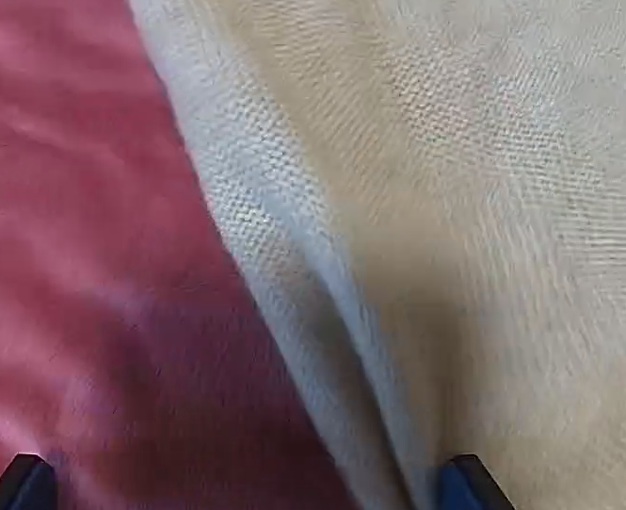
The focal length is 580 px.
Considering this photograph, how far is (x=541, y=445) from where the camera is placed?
105 mm

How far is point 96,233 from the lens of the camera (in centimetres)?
11.1

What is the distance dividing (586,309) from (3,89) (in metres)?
0.137

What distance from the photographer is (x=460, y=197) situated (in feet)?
0.354

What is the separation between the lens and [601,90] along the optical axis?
119 millimetres

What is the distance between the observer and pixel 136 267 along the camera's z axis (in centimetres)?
11.0

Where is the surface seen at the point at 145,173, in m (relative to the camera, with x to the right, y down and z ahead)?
(-0.034, -0.017, 0.116)

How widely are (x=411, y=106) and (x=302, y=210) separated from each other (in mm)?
32

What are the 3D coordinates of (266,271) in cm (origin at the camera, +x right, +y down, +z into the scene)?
(-0.8, 0.3, 10.1)

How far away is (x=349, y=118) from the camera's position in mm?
105

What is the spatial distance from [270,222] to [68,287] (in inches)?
1.67

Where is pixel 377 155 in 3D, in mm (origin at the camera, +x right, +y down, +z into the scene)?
(12, -18, 105)

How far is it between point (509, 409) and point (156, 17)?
0.102 metres

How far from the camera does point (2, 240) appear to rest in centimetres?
10.8

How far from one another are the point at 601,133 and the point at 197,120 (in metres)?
0.087

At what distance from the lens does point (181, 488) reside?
0.099 m

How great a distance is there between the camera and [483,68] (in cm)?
11.6

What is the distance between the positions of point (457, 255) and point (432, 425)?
1.22 inches
